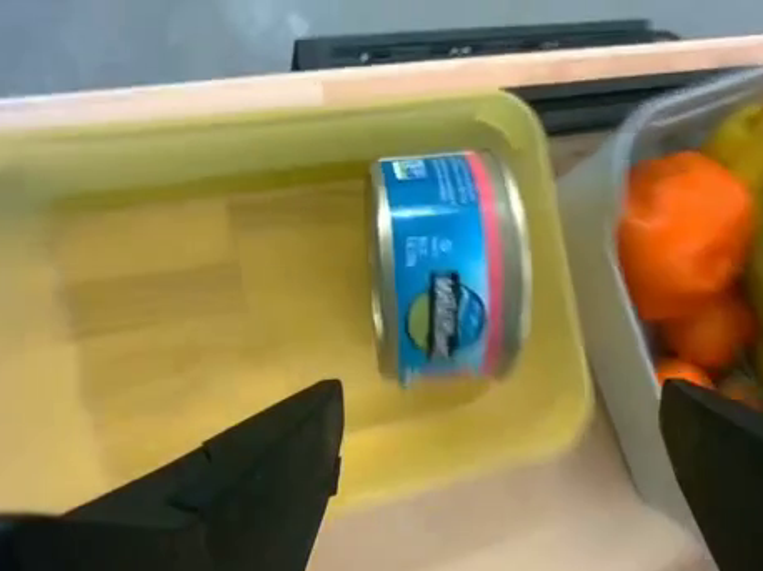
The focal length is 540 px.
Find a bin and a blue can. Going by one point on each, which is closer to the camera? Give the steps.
Bin: at (610, 317), depth ~ 22.1 cm
Blue can: at (448, 268), depth ~ 15.5 cm
Comparison: 15.5 < 22.1
Closer: blue can
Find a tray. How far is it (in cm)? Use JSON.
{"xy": [19, 250], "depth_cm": 19.1}
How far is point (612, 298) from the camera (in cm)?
21.2
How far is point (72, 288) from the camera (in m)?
0.202
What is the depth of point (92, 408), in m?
0.203
